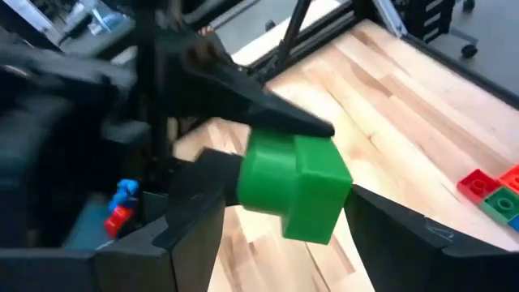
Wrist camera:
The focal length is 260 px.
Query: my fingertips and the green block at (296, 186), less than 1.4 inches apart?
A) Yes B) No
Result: A
